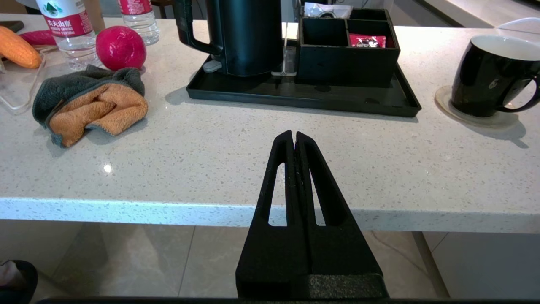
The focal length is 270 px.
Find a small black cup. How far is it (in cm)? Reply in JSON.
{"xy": [499, 66], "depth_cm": 35.5}
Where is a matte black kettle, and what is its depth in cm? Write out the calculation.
Location: (244, 47)
Edges: (179, 38), (281, 38)
Size in the image = 281 − 179 = 102 px
Real size ≈ 16.6 cm
Depth = focal length × real size / size in the image = 270 × 16.6 / 102 = 43.9 cm
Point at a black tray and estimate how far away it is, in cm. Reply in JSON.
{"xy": [265, 89], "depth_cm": 46.6}
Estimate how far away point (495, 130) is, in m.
0.396
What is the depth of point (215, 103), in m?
0.434
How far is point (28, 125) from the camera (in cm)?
38.1
